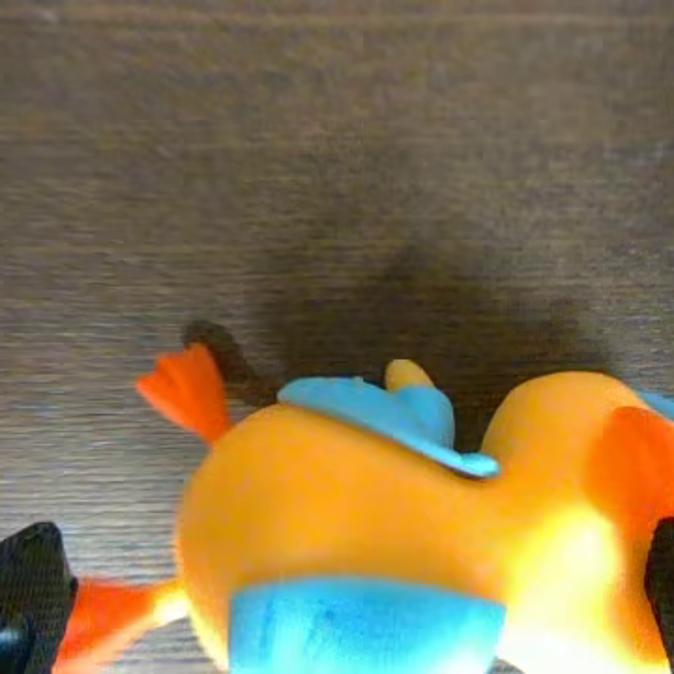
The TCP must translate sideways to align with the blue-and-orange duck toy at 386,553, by four millimetres right.
